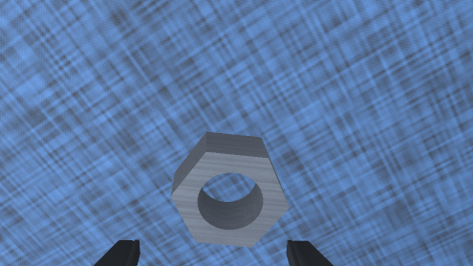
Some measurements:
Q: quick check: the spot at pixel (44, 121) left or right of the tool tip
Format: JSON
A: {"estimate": "left"}
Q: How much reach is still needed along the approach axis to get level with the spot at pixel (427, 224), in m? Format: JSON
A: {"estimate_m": 0.013}
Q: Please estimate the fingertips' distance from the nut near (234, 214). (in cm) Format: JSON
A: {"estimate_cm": 1.7}
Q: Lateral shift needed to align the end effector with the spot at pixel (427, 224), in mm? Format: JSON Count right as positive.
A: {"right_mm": 95}
